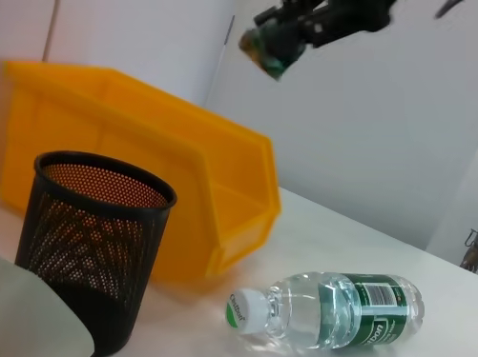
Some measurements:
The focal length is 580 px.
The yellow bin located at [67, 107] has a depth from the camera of 45 cm.
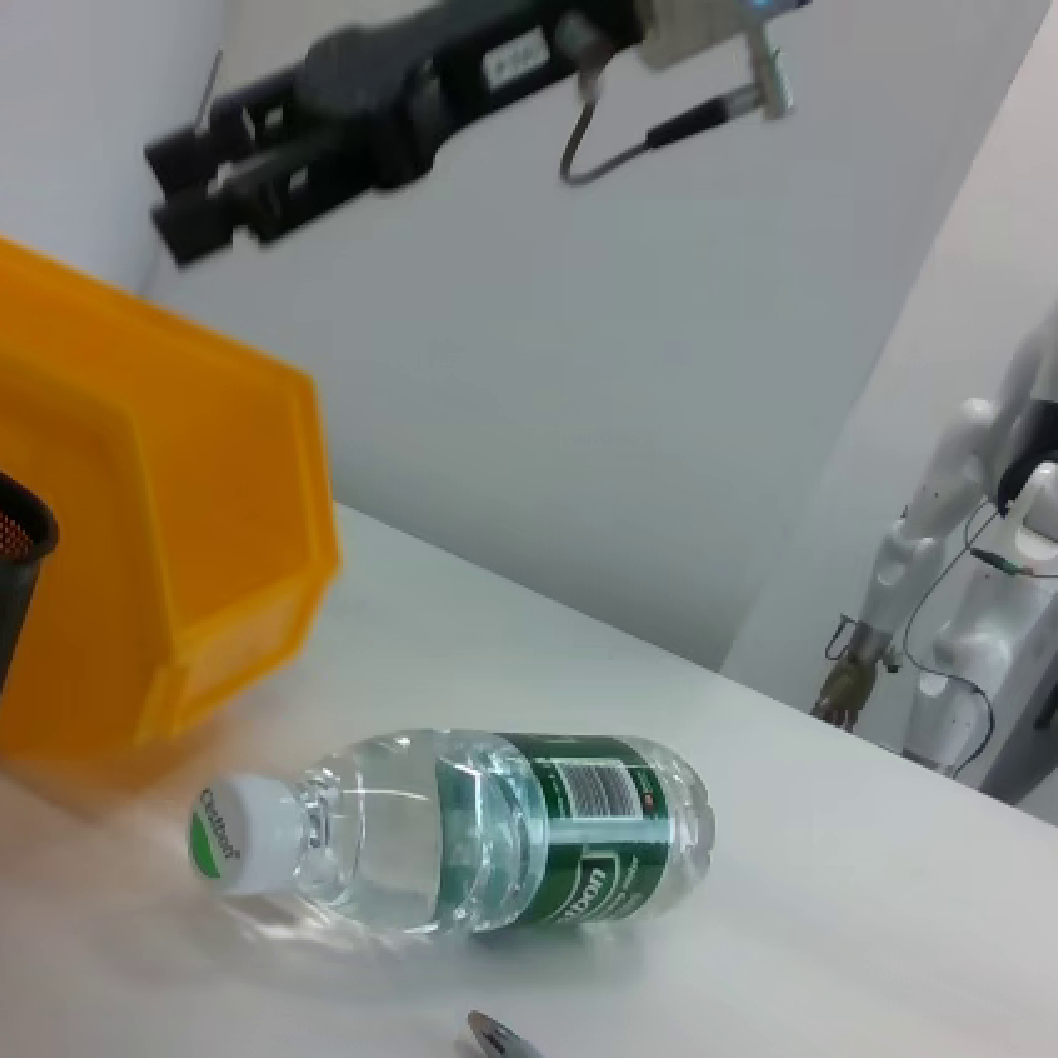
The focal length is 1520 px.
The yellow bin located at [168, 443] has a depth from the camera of 55 cm.
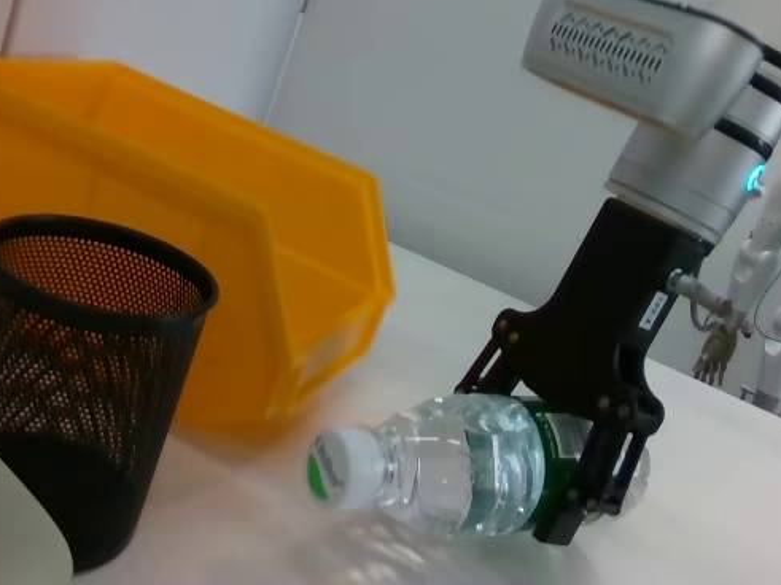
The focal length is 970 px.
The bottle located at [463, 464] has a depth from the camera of 42 cm.
